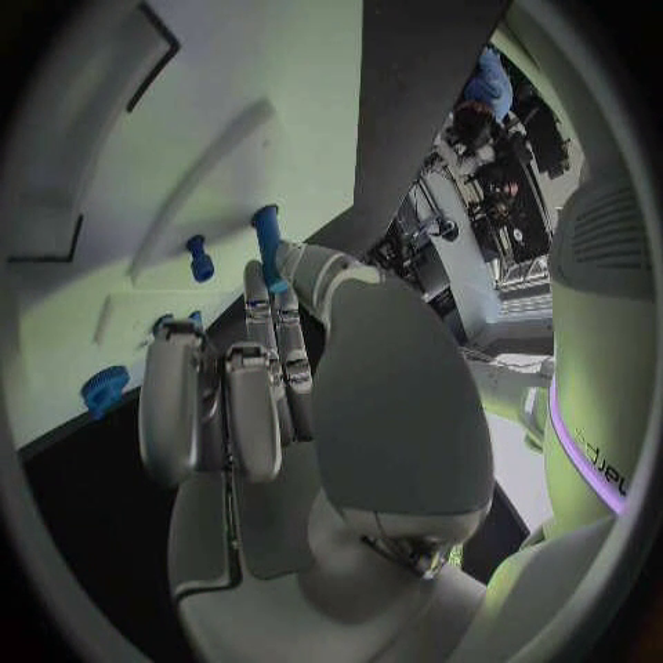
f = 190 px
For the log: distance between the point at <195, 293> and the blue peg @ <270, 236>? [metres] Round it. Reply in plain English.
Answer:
0.09 m
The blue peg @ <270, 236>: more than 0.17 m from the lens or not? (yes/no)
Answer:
No.
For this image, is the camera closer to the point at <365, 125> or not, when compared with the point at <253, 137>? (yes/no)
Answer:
No.
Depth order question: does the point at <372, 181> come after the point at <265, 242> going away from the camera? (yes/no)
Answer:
Yes.
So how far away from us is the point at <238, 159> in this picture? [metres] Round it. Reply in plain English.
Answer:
Estimated at 0.07 m.
